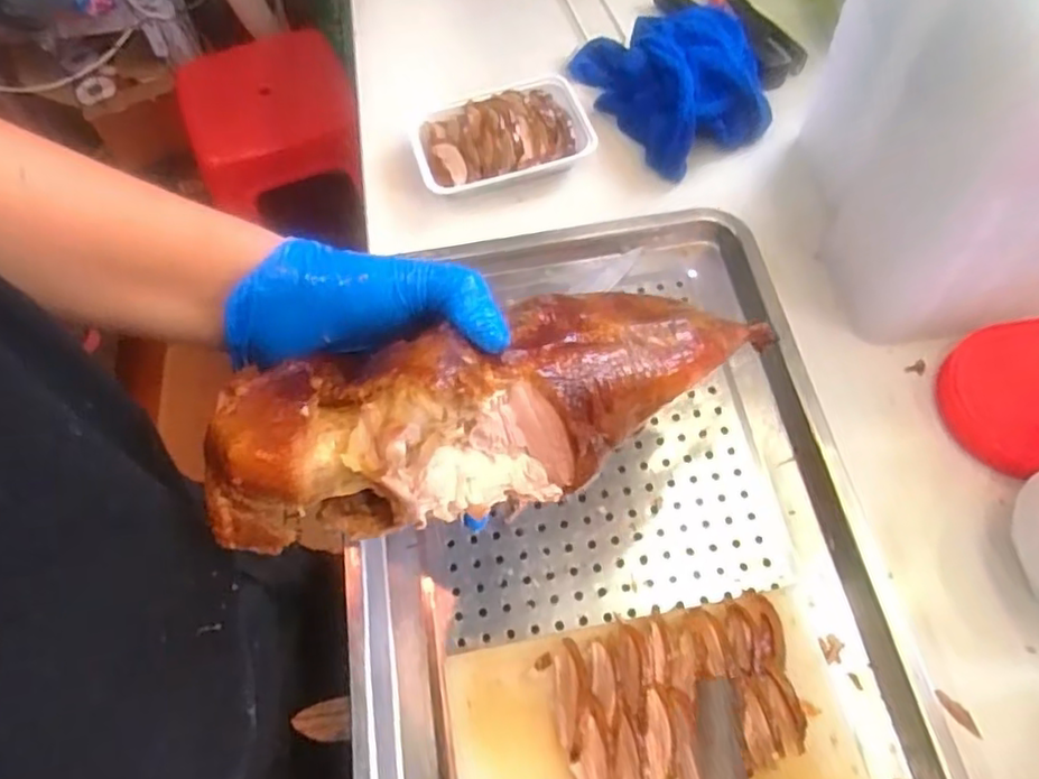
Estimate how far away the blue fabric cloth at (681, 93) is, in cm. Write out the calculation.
Opposite edges: (597, 110), (747, 35)
Real size ≈ 16.1 cm
Size in the image = √((747 − 597)² + (110 − 35)²) = 168 px
Focal length ≈ 720 px
Depth = focal length × real size / size in the image = 720 × 16.1 / 168 = 69.0 cm
